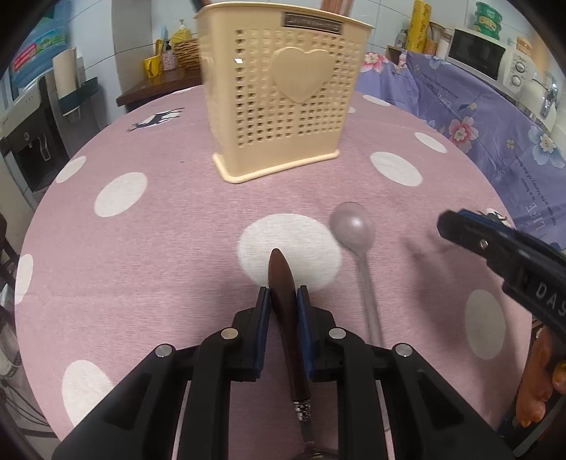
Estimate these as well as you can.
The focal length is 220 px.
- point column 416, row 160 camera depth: 251 millimeters
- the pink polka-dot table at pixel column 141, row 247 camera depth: 143 millimeters
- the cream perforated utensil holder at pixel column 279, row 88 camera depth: 135 millimeters
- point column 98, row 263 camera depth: 130 millimeters
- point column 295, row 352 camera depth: 104 millimeters
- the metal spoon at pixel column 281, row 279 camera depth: 125 millimeters
